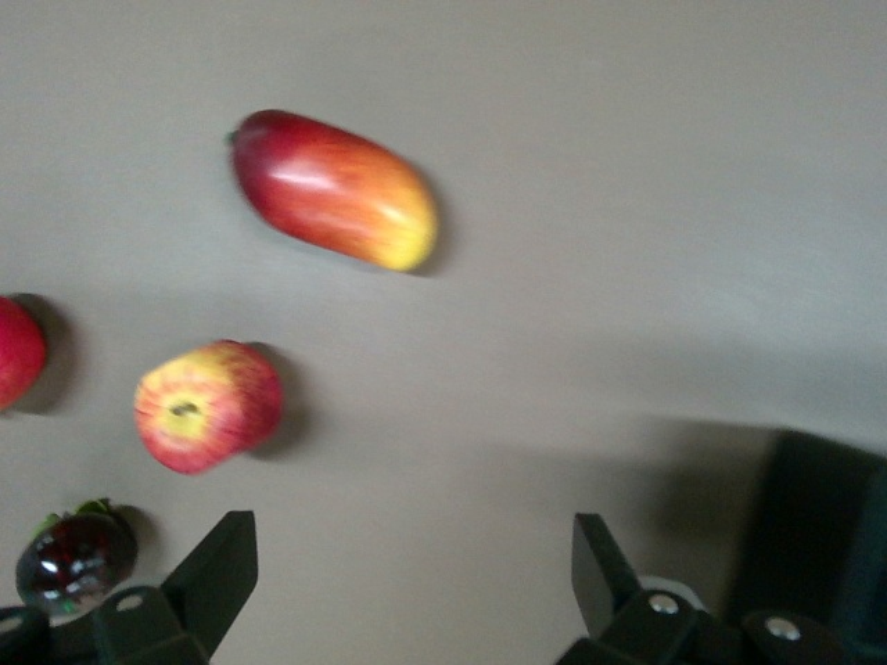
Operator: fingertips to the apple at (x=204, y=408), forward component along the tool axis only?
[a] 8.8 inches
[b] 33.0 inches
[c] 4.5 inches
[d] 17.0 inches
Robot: [c] 4.5 inches
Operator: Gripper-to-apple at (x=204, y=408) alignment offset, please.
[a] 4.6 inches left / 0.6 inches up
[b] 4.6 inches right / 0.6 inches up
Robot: [a] 4.6 inches left / 0.6 inches up
